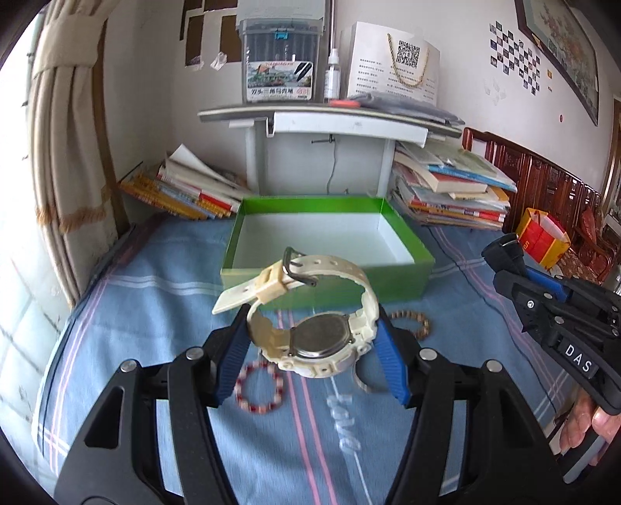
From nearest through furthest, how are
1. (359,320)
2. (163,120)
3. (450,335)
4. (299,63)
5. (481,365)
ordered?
1. (359,320)
2. (481,365)
3. (450,335)
4. (299,63)
5. (163,120)

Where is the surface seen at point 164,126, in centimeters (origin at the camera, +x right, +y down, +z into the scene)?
(-37.6, -31.1, 47.5)

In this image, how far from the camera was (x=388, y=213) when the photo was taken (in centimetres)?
43.3

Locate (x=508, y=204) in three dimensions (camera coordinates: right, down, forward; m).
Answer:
(0.529, -0.112, 0.466)

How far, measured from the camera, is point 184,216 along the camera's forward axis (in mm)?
479

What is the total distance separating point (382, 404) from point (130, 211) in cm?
59.2

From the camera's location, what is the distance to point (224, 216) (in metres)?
0.50

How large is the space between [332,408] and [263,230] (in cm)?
32.3

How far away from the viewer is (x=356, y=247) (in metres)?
0.42

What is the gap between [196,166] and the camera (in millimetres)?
406

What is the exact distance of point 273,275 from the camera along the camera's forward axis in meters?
0.10

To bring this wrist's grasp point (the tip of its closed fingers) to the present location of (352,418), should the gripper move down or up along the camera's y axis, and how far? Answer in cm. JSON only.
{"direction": "down", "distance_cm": 13.7}

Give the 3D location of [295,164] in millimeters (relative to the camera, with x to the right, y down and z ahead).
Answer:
(-41, -221, 614)

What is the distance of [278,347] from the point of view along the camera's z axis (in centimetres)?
10.8

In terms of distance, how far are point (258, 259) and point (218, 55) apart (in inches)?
19.80

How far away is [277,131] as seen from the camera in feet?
0.99

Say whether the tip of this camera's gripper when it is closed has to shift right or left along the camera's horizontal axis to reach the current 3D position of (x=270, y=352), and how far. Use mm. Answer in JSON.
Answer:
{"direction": "left", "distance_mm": 19}

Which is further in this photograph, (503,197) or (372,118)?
(503,197)

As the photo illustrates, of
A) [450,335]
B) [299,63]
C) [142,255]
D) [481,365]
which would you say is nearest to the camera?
[481,365]

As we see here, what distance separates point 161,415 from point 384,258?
40.3 centimetres

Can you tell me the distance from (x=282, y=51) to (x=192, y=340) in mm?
491

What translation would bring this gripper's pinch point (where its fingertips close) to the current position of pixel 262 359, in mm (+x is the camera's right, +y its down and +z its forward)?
(-54, 93, 114)

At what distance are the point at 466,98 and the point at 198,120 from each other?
81.8cm

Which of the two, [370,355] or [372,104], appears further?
[372,104]

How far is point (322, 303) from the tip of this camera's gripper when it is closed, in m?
0.18

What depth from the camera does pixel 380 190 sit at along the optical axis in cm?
62.8

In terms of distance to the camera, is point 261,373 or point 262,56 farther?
point 262,56
